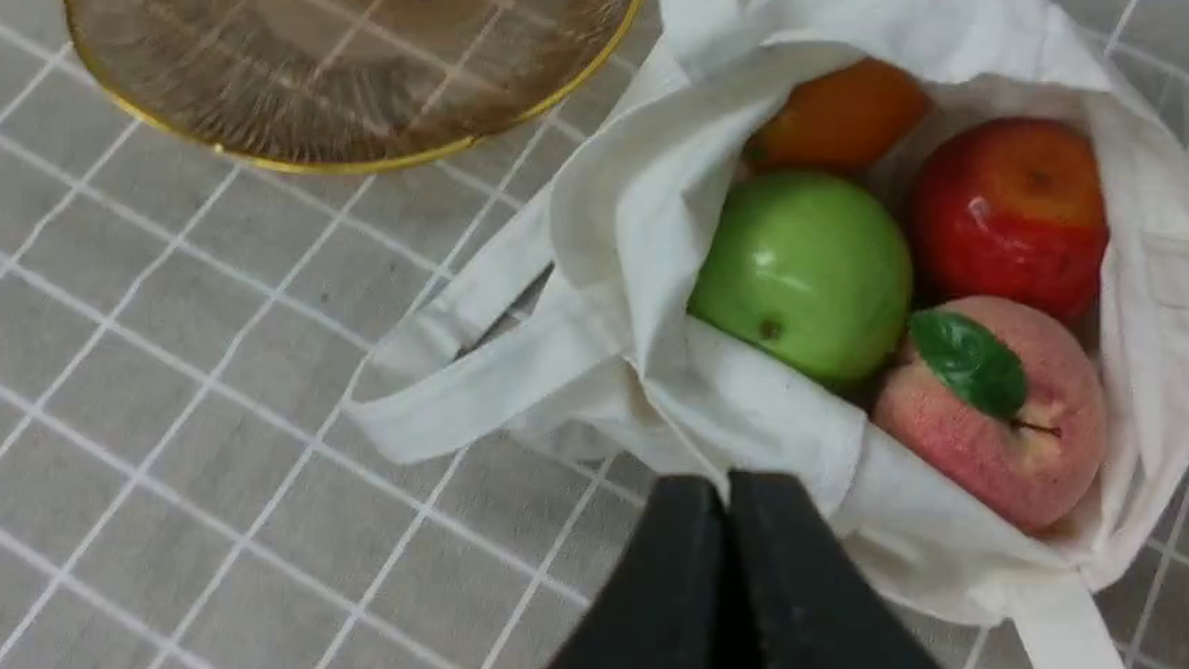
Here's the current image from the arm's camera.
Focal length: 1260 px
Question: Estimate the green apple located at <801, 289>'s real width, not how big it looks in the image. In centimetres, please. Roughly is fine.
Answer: 7 cm

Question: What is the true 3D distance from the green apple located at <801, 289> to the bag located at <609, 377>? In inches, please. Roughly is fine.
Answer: 3 in

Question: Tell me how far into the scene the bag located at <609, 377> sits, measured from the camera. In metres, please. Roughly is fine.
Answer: 0.40 m

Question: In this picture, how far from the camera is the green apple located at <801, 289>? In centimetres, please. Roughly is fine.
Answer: 40 cm

